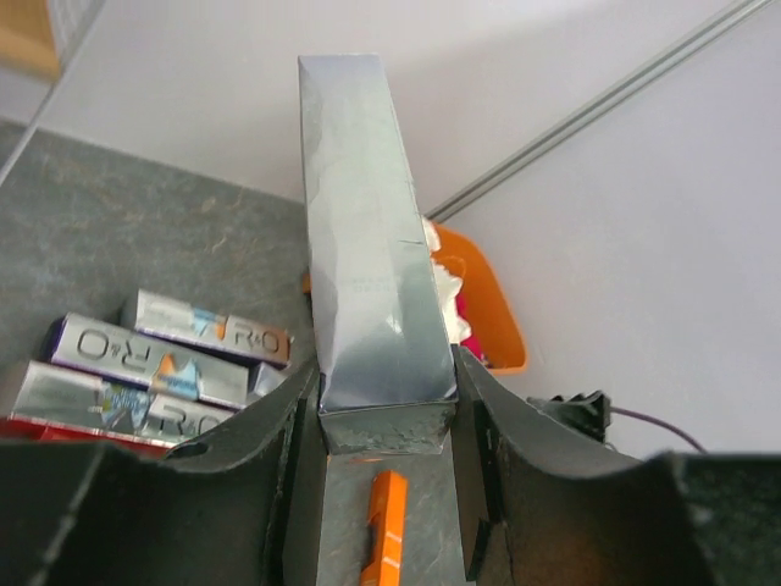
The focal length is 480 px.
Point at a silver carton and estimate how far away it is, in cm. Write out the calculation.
Pixel: (88, 344)
Edges: (49, 334), (246, 392)
Span in the image = sqrt((246 - 49)^2 + (392 - 334)^2) = 205 px
Real span: about 19.0 cm
Depth = focal length * real span / span in the image = 480 * 19.0 / 205 = 44.5 cm
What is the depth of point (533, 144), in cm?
94.9
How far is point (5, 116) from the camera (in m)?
0.500
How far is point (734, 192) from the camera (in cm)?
77.6
